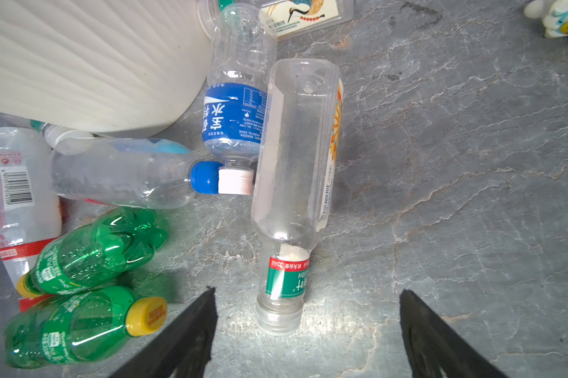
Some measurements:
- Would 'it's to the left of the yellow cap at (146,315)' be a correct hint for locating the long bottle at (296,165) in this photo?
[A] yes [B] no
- B
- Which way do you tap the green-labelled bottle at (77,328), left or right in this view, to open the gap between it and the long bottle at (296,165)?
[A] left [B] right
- A
